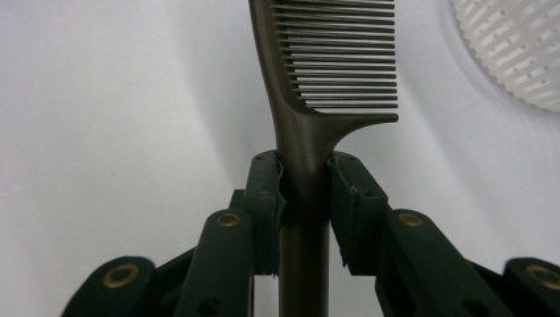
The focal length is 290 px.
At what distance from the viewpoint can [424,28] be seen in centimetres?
17.0

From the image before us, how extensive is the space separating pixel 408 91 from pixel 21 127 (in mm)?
218

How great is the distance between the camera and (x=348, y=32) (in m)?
0.082

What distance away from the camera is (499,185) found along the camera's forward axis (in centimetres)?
15.8

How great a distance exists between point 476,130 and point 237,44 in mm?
145

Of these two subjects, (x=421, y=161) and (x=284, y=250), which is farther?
(x=421, y=161)

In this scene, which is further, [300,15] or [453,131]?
[453,131]

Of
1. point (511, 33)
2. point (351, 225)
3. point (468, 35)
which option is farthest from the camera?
point (468, 35)

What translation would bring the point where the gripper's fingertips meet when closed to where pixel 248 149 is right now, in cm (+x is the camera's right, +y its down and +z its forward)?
(-2.6, -1.1, 4.6)

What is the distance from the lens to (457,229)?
15.4 centimetres

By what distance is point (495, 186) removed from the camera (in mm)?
158

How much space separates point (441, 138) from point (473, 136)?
0.018 metres

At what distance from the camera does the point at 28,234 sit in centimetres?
15.0

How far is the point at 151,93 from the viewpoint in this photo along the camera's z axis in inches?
6.36

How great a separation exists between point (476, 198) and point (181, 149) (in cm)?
16.4

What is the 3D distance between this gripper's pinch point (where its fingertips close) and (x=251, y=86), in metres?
0.074

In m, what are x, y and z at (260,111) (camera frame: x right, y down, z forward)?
(-0.010, -0.026, 0.161)

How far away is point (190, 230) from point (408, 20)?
17.4 centimetres

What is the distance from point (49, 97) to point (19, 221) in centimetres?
6.9

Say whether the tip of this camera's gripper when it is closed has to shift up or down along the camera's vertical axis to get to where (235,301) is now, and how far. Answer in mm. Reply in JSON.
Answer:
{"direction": "down", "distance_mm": 17}

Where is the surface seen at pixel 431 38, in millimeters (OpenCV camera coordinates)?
(90, -71, 169)

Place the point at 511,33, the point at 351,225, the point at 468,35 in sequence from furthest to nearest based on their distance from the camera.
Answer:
the point at 468,35
the point at 511,33
the point at 351,225

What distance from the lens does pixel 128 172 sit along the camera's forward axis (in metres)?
0.155

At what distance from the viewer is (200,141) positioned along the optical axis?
158mm

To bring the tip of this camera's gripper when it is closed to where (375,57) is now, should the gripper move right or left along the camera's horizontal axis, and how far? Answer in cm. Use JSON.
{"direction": "right", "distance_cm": 1.9}

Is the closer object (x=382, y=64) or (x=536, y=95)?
(x=382, y=64)

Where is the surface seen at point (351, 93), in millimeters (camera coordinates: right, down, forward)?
(21, -19, 83)
